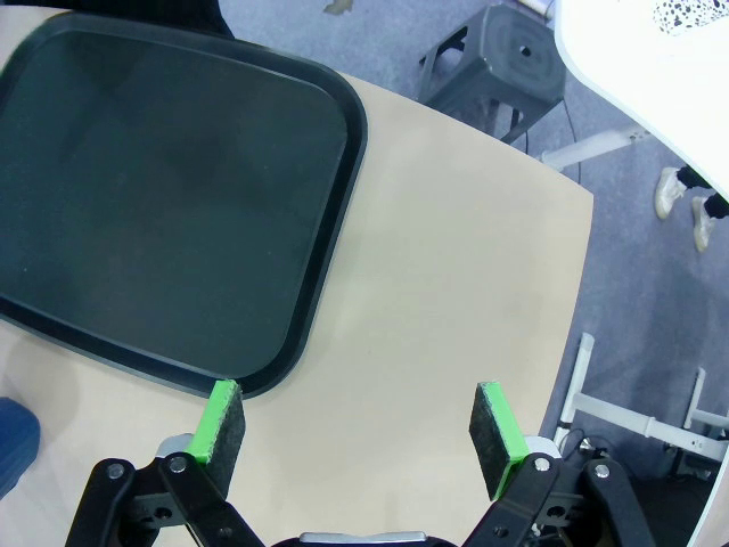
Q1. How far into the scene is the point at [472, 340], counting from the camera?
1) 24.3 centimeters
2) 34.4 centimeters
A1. 2

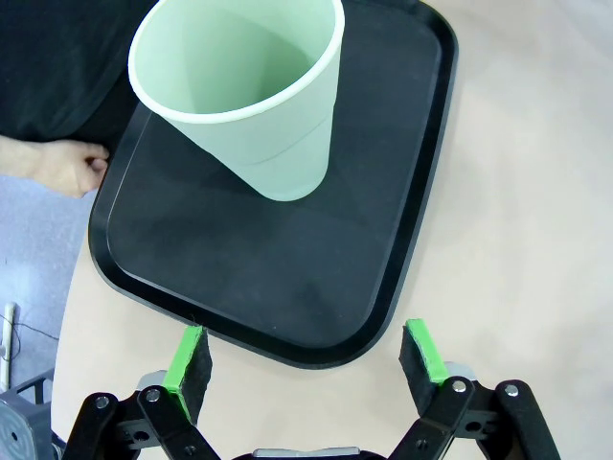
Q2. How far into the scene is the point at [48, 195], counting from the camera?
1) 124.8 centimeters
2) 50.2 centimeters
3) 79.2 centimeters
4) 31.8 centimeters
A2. 1

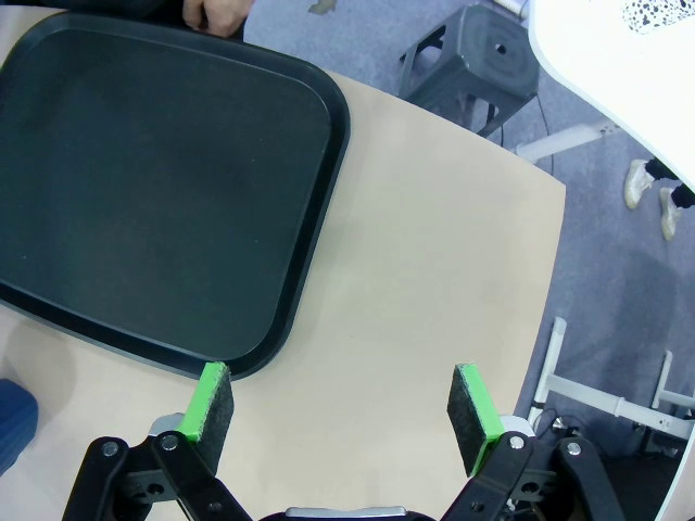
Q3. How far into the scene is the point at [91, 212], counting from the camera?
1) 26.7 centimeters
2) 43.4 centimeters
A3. 1

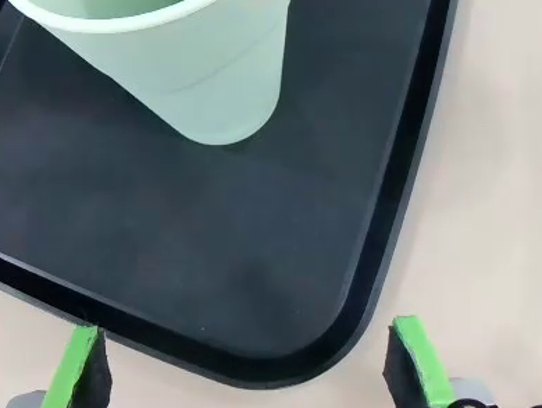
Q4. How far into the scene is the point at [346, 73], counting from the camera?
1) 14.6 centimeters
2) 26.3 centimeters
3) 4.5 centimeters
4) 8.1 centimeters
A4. 2

